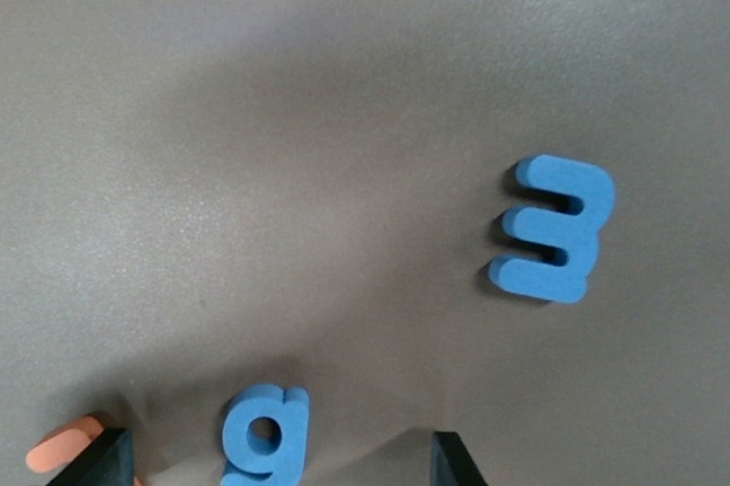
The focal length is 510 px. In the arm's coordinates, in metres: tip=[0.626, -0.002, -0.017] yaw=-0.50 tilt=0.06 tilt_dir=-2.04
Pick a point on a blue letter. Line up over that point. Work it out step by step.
Blue letter: at (262, 473)
Going straight down, the gripper lands at: (282, 455)
Error right in the picture ≈ -0.004 m
Error up in the picture ≈ 0.003 m
Picture right, in the arm's axes = (cos(yaw), sin(yaw)) = (cos(-0.50), sin(-0.50)) = (0.878, -0.479)
Picture up, in the arm's axes = (-sin(yaw), cos(yaw)) = (0.479, 0.878)
Move = error right × picture right + error up × picture up = -0.004 × (0.878, -0.479) + 0.003 × (0.479, 0.878) = (-0.002, 0.005) m
Target = tip + move = (0.626, -0.002) + (-0.002, 0.005) = (0.624, 0.003) m
Length of the move = √((-0.002)² + 0.005²) = 0.005 m
Lined up before moving (within 0.02 m)? 0.005 < 0.02, so yes
